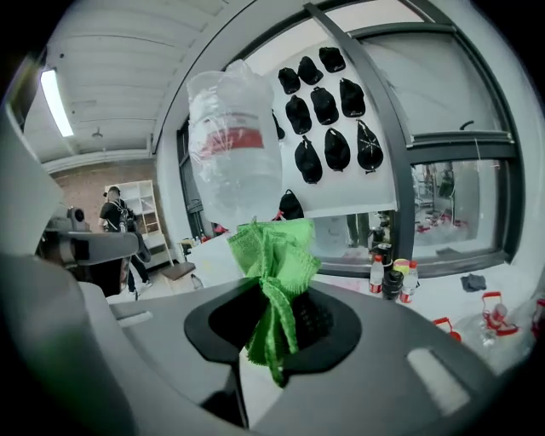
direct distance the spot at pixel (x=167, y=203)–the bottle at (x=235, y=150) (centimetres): 246.7
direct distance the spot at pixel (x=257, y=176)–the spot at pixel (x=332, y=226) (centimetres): 70.2
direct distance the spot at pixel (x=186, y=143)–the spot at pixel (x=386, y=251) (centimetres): 294.2
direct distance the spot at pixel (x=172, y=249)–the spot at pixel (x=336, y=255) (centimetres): 309.0
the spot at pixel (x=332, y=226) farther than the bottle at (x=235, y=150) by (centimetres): 55.4
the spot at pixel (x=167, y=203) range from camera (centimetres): 192.2
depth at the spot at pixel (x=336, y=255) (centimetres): 85.6
